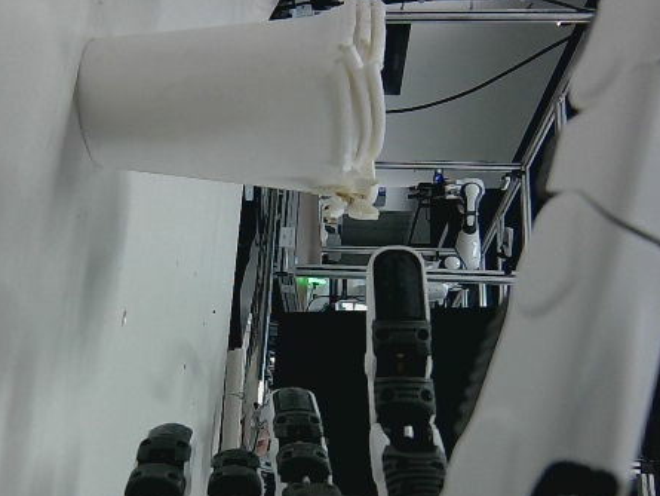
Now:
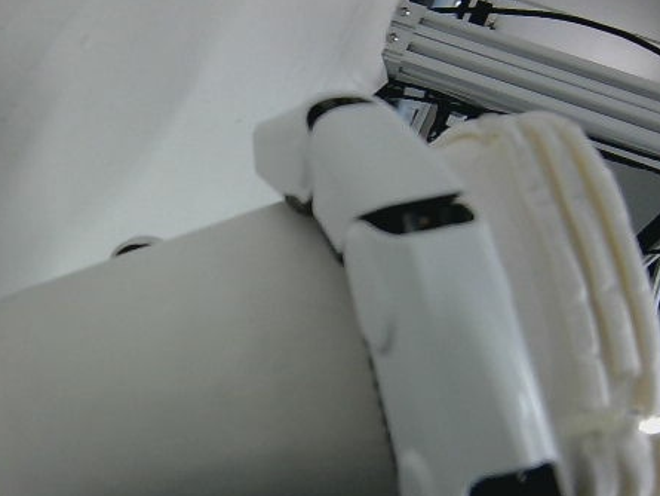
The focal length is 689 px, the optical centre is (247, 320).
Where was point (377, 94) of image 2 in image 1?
[276, 11]
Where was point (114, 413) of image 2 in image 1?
[267, 28]
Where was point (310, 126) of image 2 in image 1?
out of view
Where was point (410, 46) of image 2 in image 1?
out of view
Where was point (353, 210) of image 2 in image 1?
out of view
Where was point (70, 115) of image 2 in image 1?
out of view
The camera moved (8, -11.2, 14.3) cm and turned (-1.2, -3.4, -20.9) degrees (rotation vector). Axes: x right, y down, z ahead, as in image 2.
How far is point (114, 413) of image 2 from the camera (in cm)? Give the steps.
In image 1: (267, 28)
Lens distortion: small
Without the rotation = (267, 28) rotated by (1.2, 3.4, 20.9) degrees = (415, 43)
Shift in y = 43 − 413 = -370 px
Pixels from centre = 43 − 320 = -277 px
Depth = (focal length × move down − pixels from centre × move ahead) / shift = (689 × (-11.2) − (-277) × 14.3) / (-370) = (-7716.8 − (-3961.1)) / (-370) = -3755.7 / (-370) = 10.2 cm
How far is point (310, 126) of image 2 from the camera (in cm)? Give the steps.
In image 1: out of view, so can't triangulate
Estimated depth ≈ 10.2 cm
